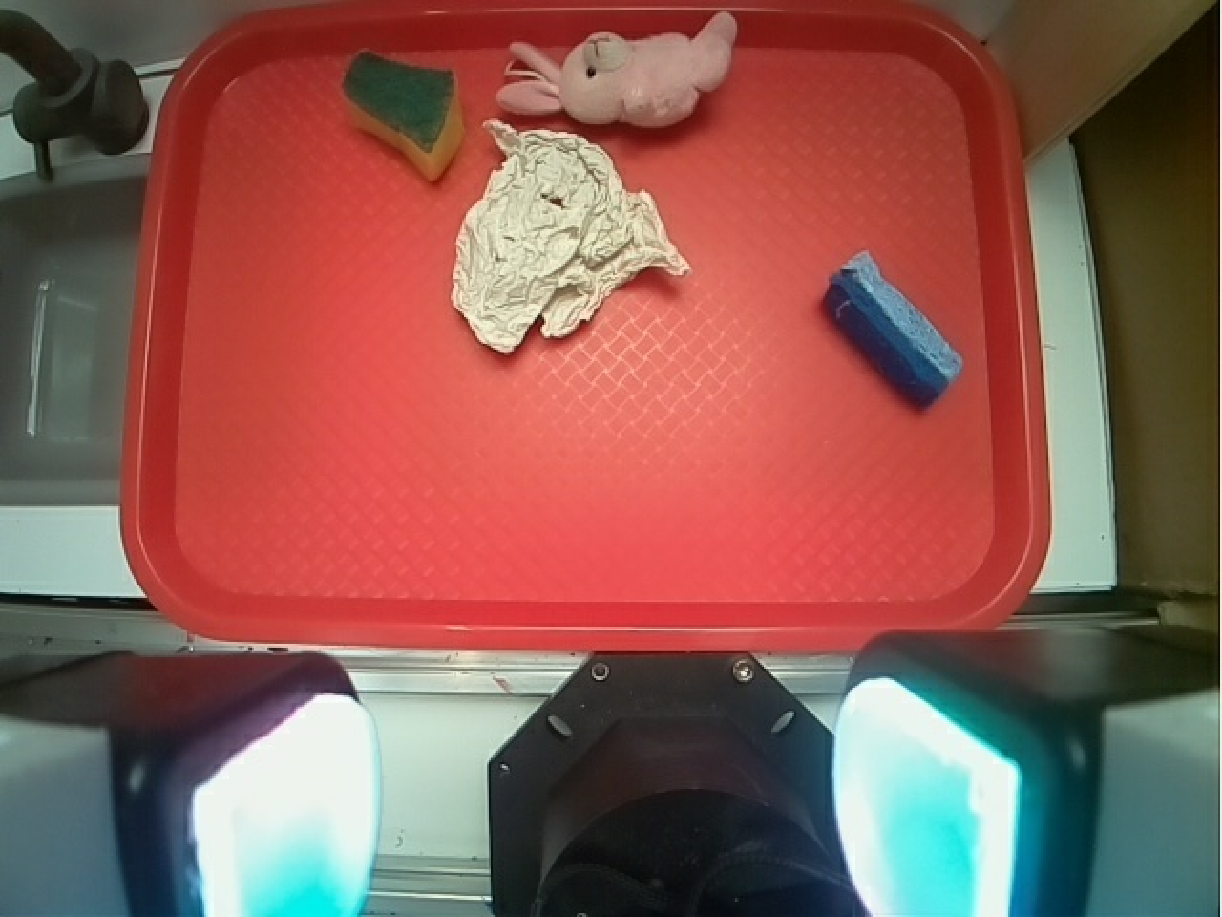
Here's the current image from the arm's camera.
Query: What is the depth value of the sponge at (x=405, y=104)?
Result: approx. 27.3 centimetres
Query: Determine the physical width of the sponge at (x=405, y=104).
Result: approx. 3.8 centimetres
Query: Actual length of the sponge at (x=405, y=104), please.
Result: approx. 6.0 centimetres
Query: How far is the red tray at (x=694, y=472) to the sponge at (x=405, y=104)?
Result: approx. 20.8 centimetres
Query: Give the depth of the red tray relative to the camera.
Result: approx. 28.1 centimetres
